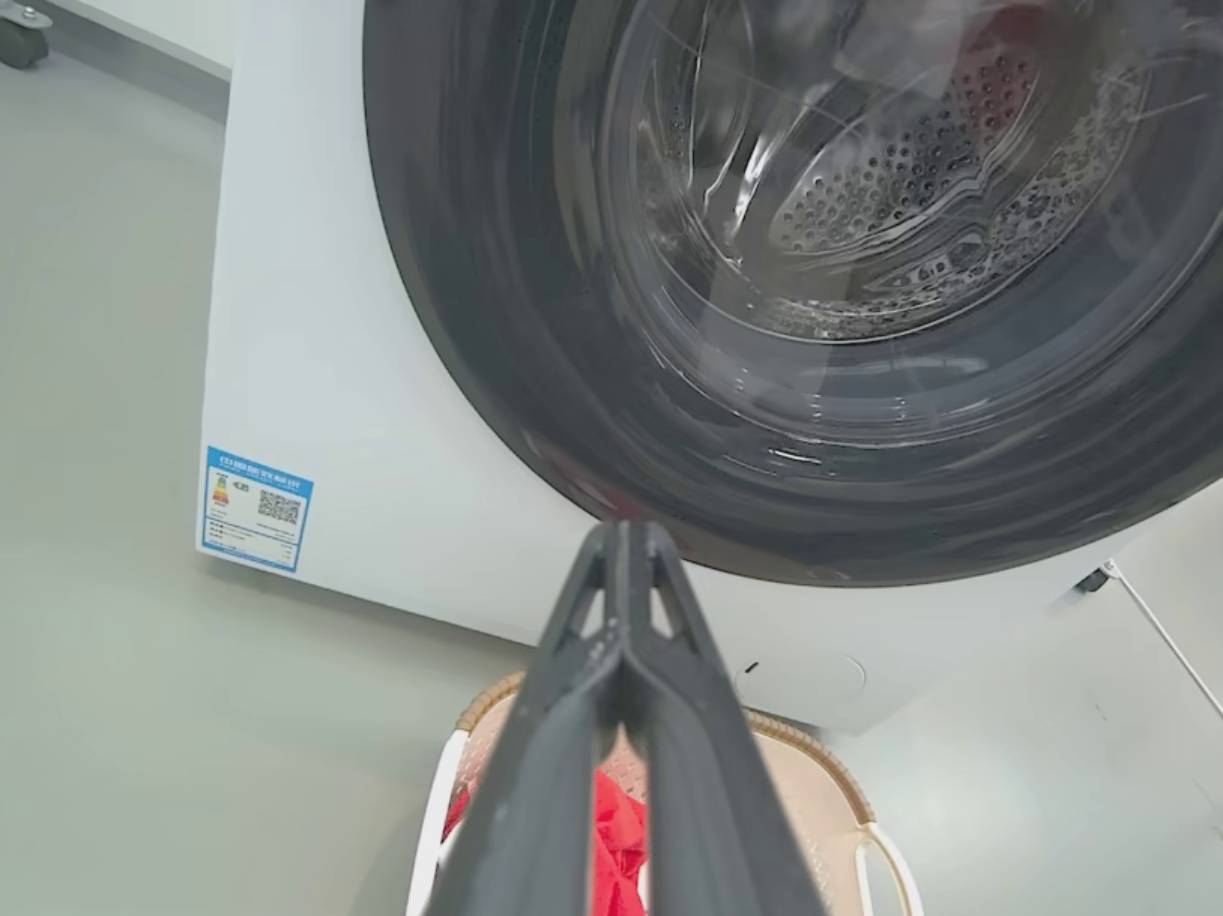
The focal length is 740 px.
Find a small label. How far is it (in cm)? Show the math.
Pixel: (257, 500)
Endpoints: (206, 497), (304, 526)
Apparent size = sqrt((304 - 206)**2 + (526 - 497)**2) = 102 px
Physical size ~ 7.0 cm
Distance from the camera = focal length * physical size / apparent size = 740 * 7.0 / 102 = 50.8 cm
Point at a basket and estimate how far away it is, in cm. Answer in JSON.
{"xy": [831, 816], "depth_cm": 52.5}
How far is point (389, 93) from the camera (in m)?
0.305
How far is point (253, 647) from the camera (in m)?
0.554
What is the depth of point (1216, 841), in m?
0.941
